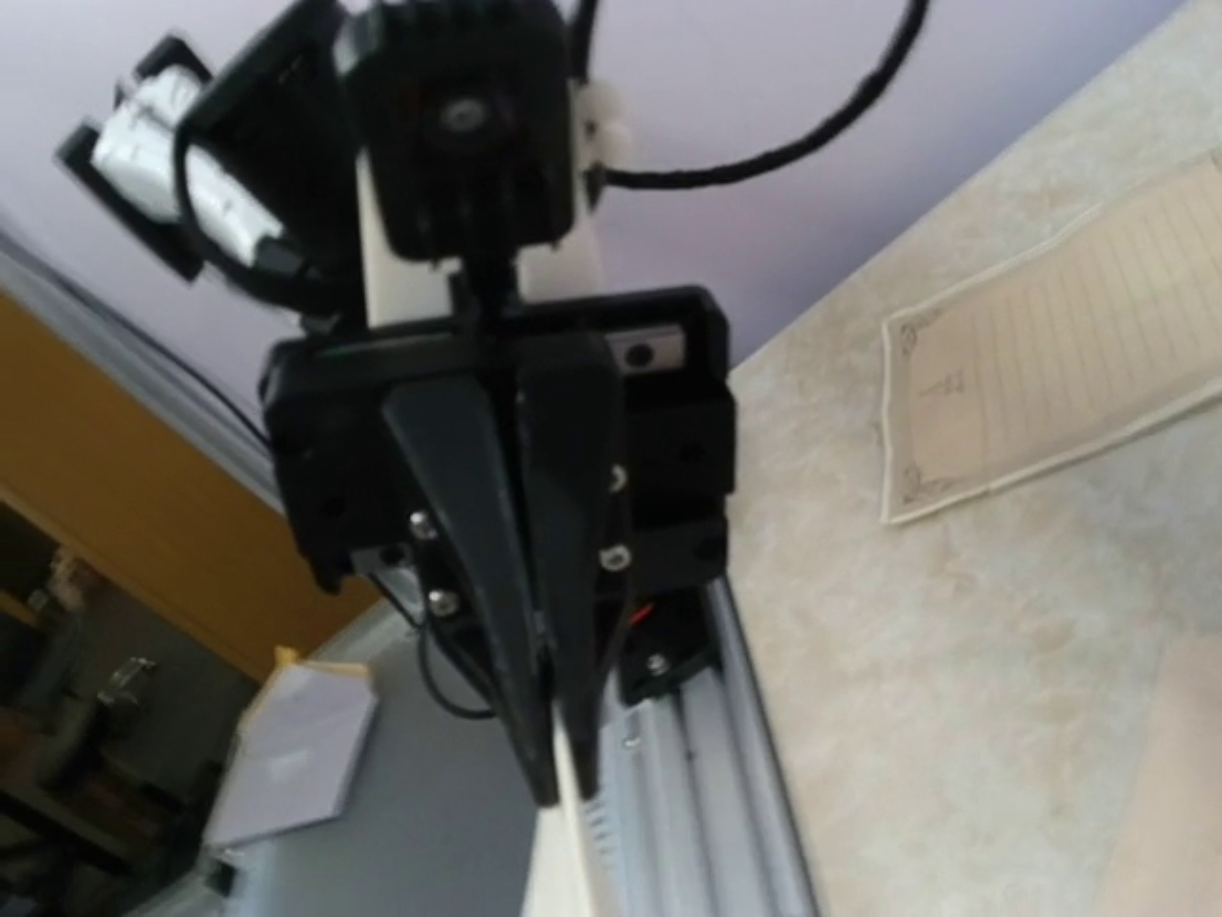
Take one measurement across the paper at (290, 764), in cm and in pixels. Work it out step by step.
Actual size ≈ 15.4 cm
Edges: (268, 833), (324, 667)
Size in pixels = √((324 - 268)² + (833 - 667)²) = 175 px
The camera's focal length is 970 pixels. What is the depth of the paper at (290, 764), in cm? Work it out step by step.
Distance from the camera = focal length × actual size / size in pixels = 970 × 15.4 / 175 = 85.4 cm
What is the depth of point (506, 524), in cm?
16.8
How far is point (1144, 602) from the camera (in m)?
0.37
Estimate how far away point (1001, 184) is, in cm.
64.5
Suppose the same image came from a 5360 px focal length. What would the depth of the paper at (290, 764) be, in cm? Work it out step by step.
Distance from the camera = focal length × actual size / size in pixels = 5360 × 15.4 / 175 = 471.7 cm
